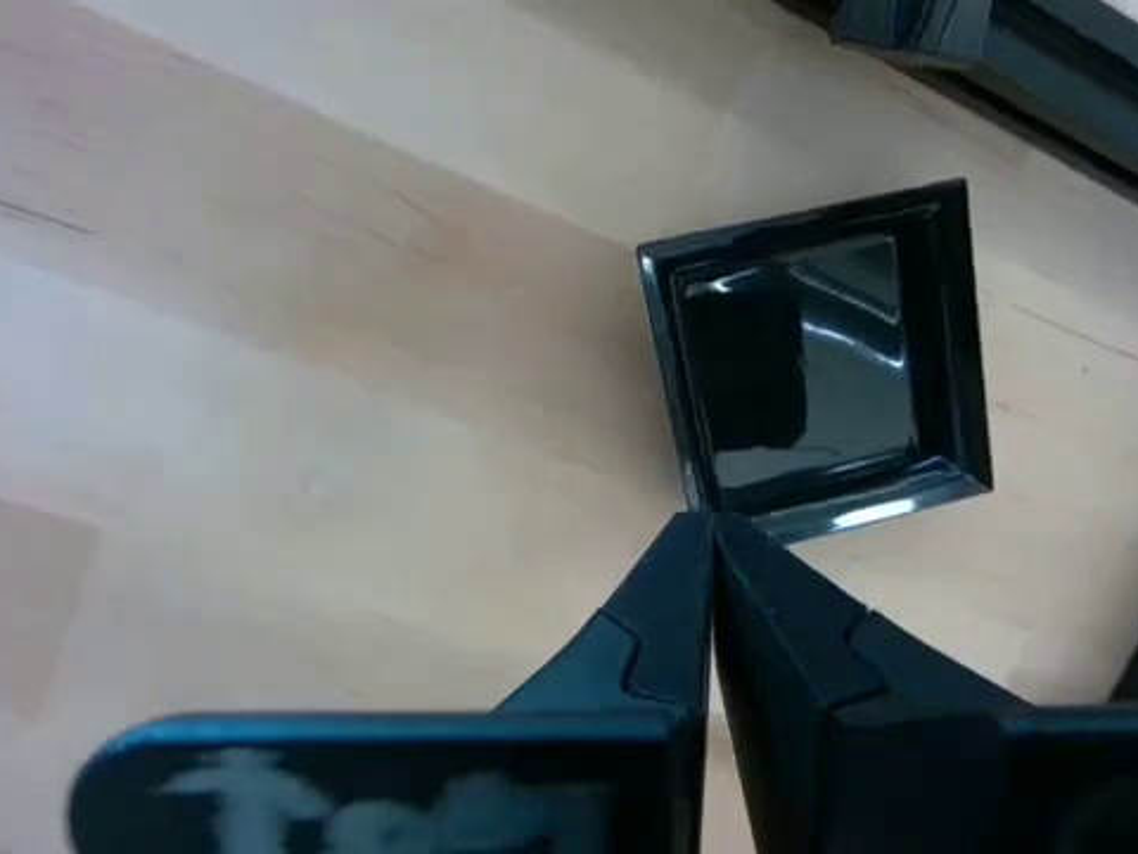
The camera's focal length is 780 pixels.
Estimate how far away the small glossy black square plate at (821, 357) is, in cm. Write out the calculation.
Physical size ≈ 6.1 cm
Opposite edges: (666, 405), (978, 340)
Size in the image = √((978 − 666)² + (405 − 340)²) = 319 px
Distance from the camera = focal length × physical size ÷ size in the image = 780 × 6.1 ÷ 319 = 14.9 cm
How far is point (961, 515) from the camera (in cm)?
17.2
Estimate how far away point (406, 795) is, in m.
0.03
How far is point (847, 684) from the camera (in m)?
0.06
